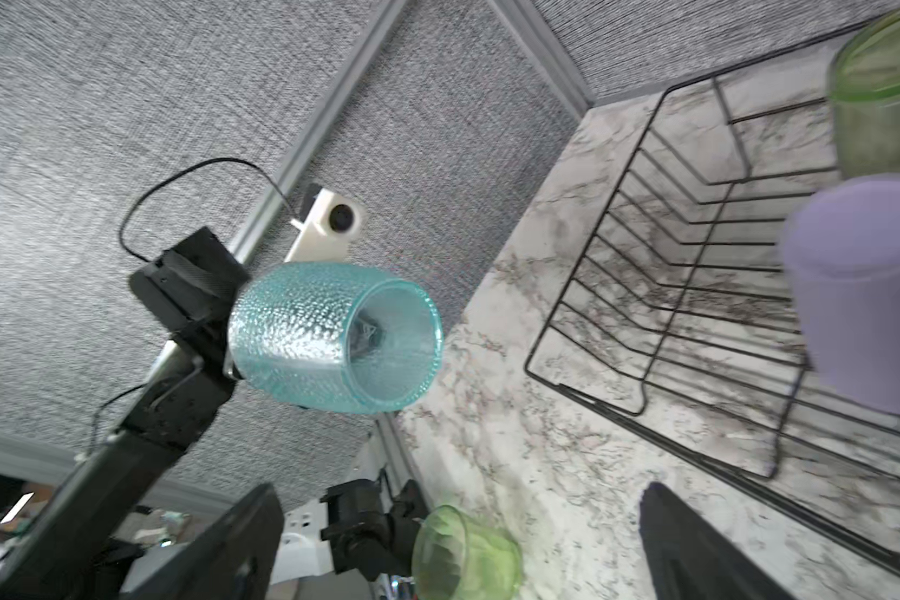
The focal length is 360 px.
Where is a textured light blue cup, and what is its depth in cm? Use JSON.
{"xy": [337, 332], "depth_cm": 14.3}
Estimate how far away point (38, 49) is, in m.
0.47
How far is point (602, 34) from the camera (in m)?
0.64
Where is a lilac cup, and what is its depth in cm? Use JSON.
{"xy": [878, 247], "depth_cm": 16.8}
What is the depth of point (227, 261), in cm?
30.3
